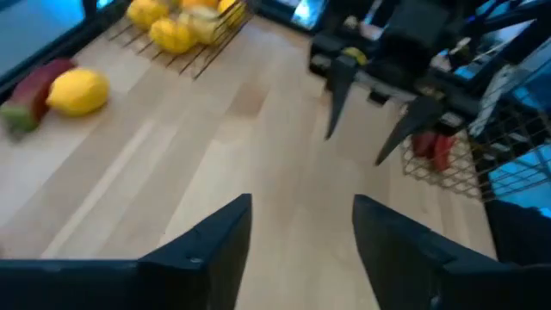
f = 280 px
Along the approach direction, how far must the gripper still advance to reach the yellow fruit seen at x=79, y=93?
Approx. 24.7 cm.
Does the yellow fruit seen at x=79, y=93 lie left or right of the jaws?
Left, judging by the image.
